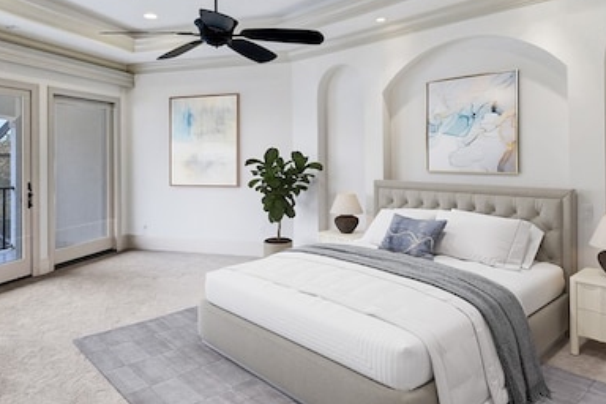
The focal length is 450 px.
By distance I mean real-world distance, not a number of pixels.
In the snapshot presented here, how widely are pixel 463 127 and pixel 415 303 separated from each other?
2.34 m

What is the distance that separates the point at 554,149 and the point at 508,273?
1263mm

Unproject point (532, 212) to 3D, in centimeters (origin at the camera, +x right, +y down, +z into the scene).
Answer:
(189, 7, 377)

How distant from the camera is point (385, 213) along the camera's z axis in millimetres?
4414

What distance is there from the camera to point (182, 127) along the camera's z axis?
636cm

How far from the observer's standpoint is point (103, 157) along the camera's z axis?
643 centimetres

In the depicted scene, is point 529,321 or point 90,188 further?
point 90,188

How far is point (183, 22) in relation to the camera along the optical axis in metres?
5.00

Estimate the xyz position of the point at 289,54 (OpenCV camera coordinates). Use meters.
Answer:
(-0.17, -1.91, 5.63)

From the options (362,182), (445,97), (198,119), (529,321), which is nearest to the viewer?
(529,321)

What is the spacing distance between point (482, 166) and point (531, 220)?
0.68m

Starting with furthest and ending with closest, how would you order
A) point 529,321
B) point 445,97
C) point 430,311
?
1. point 445,97
2. point 529,321
3. point 430,311

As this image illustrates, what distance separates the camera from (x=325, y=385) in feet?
8.08

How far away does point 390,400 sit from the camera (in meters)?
2.17

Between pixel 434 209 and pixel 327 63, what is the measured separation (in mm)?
2164

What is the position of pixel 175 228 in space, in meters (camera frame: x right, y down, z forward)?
(-1.85, 0.35, 6.57)

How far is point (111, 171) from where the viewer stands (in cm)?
651

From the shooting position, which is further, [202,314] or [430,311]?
[202,314]

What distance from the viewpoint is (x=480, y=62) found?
4.16 m

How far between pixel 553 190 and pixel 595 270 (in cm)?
67

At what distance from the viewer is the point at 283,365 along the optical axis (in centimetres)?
272

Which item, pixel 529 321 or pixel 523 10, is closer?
pixel 529 321

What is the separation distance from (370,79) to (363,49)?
35 centimetres
